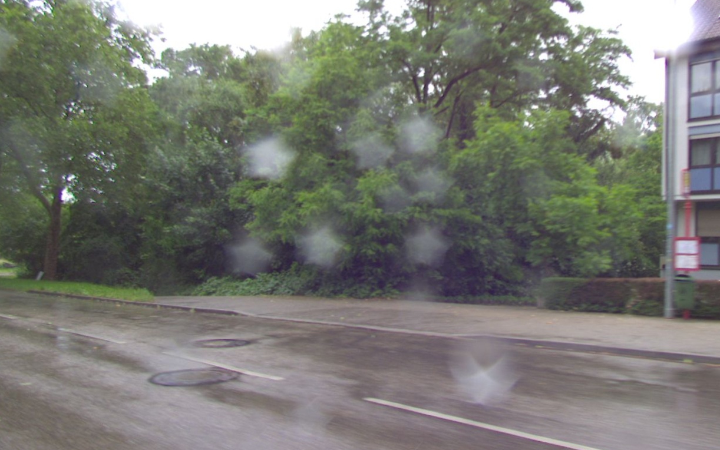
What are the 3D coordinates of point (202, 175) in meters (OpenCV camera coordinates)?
(-6.98, -2.15, 27.32)

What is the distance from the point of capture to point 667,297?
13185mm

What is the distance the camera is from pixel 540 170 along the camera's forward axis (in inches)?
627

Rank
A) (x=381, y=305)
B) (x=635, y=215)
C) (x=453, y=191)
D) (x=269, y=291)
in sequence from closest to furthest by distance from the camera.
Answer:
(x=635, y=215)
(x=381, y=305)
(x=453, y=191)
(x=269, y=291)

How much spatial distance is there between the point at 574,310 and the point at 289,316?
7421 millimetres

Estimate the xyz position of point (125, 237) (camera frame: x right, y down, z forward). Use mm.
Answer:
(-18320, 935, 48632)

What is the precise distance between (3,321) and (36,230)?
44126 mm

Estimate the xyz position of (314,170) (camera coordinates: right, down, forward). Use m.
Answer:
(-1.44, -1.73, 19.60)

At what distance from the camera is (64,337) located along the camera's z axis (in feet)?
37.5

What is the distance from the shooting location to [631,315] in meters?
13.7

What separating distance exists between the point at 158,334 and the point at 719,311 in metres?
11.9

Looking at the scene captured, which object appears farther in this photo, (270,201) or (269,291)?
(269,291)

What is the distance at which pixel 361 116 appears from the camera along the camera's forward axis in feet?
61.7

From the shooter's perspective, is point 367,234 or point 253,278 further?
point 253,278

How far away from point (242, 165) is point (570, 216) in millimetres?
19466

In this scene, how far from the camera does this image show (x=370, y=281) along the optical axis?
63.3 ft

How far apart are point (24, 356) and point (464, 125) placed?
23.5 meters

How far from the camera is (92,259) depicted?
44458mm

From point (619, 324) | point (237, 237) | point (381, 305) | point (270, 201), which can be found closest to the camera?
point (619, 324)

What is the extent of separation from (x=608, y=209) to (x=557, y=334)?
706 centimetres

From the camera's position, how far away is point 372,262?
1984 cm

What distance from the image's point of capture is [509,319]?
13.6m

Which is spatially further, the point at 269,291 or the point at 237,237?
the point at 237,237
